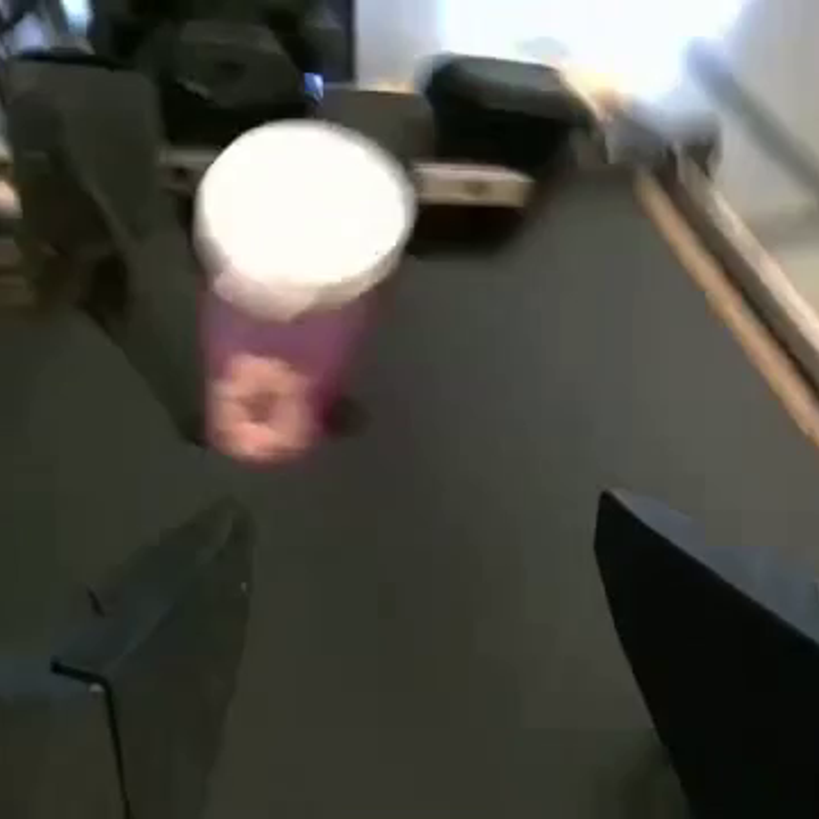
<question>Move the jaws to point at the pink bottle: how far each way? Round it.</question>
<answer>Slide 2 cm left and 5 cm up.</answer>
